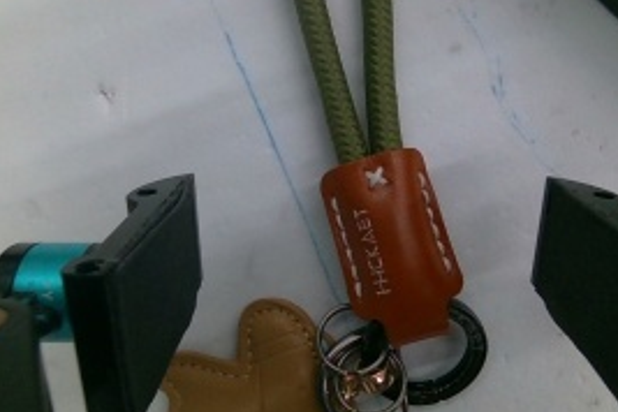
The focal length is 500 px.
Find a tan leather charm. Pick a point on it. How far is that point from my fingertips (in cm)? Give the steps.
Where the fingertips would meet: pixel (362, 216), depth ≈ 11.4 cm
Tan leather charm: pixel (403, 274), depth ≈ 10.3 cm
Ahead = object depth - fingertip depth = 10.3 - 11.4 = -1.1 cm
Right of the fingertips ≈ 0.8 cm
Down from the fingertips ≈ 1.1 cm
Total distance = √(ahead² + right² + down²) = √((-1.1)² + 0.8² + 1.1²) = 1.7 cm
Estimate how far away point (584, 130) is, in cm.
11.6
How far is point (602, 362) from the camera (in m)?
0.08
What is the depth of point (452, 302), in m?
0.11
